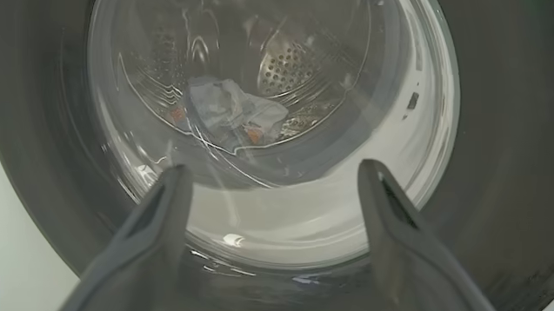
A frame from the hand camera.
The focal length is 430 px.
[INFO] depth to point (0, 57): 32 cm
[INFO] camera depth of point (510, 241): 26 cm
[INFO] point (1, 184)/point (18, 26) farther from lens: point (1, 184)
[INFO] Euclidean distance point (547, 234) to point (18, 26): 38 cm
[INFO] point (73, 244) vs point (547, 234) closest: point (547, 234)
